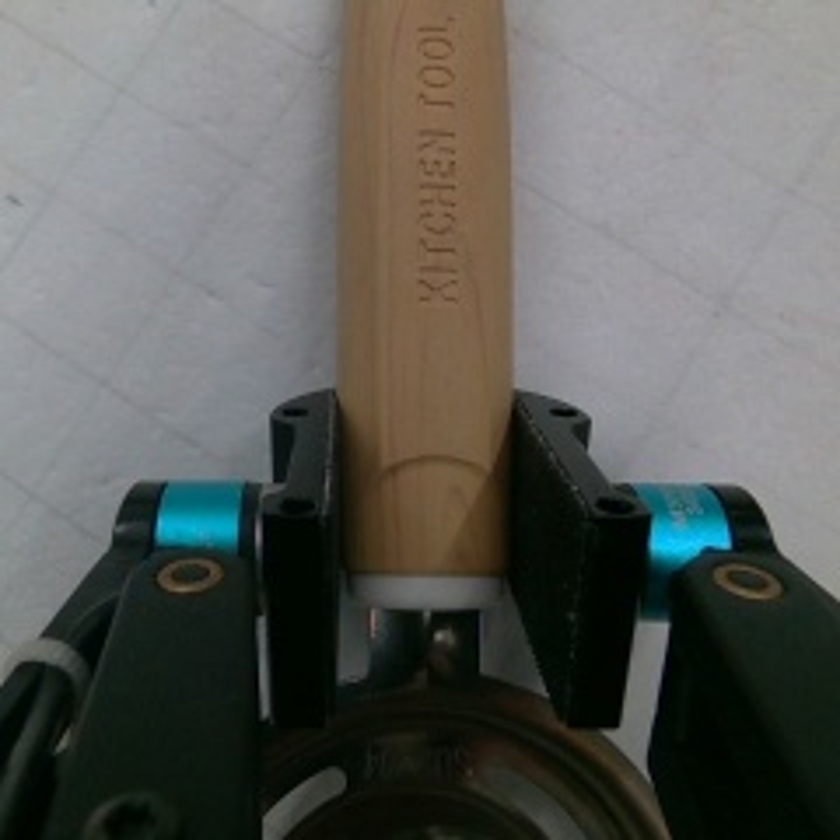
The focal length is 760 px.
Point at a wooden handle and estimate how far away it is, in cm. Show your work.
Position in the image: (425, 96)
Edge pixels: (341, 304), (509, 304)
Apparent span = 509 - 341 = 168 px
True span ≈ 2.0 cm
Depth = focal length × true span / apparent span = 760 × 2.0 / 168 = 9.0 cm
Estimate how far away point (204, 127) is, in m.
0.117
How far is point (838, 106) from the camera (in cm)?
11.4
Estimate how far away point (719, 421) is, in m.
0.110
